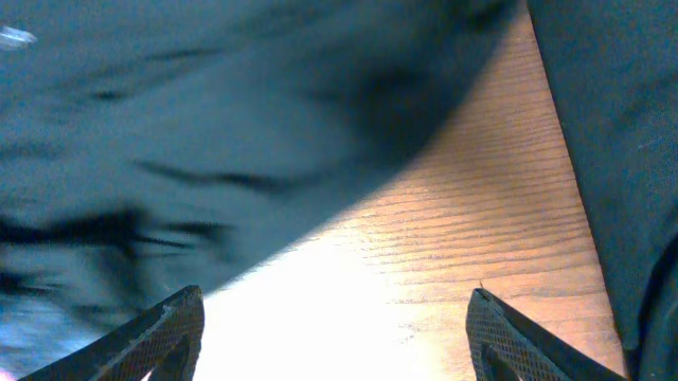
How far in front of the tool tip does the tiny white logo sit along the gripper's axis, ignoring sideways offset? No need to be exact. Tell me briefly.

That'd be 185 mm.

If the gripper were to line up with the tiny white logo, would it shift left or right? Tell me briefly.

Left, that's it.

